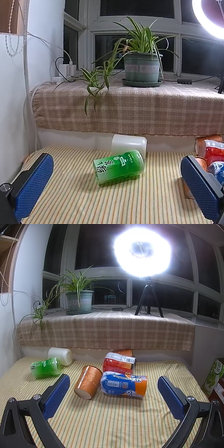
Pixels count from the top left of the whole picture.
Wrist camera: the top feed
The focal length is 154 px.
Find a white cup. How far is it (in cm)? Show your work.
Position in the image: (129, 145)
Edge pixels: (111, 144), (146, 148)
Span in pixels = √((146 − 111)² + (148 − 144)²) = 35 px
Actual span ≈ 9.6 cm
Distance = focal length × actual span / span in pixels = 154 × 9.6 / 35 = 42.2 cm
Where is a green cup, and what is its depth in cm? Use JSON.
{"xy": [119, 168], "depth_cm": 33.5}
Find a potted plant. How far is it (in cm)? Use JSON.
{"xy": [141, 66], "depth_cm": 49.8}
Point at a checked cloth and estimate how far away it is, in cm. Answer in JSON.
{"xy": [152, 109], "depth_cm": 43.9}
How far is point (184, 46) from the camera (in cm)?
105.9
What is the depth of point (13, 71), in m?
0.377
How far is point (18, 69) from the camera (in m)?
0.399
